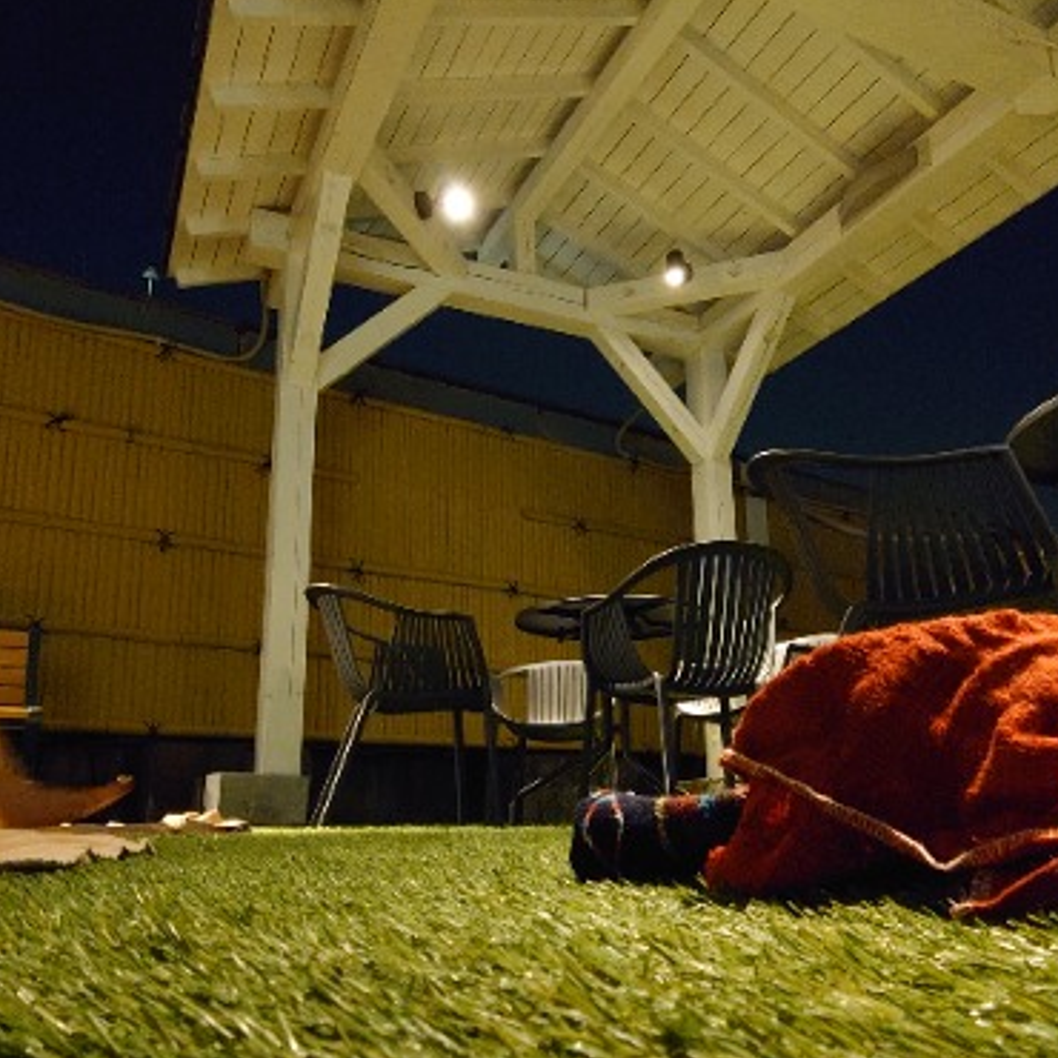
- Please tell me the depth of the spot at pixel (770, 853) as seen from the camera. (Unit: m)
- 0.93 m
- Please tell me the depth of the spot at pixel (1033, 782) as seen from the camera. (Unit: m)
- 0.78 m
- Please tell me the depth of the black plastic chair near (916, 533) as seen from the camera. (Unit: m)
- 1.70 m
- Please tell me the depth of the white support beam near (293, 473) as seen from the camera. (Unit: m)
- 4.33 m
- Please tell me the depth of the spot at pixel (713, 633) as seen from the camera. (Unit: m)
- 2.46 m
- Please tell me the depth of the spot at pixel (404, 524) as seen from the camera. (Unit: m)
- 5.97 m
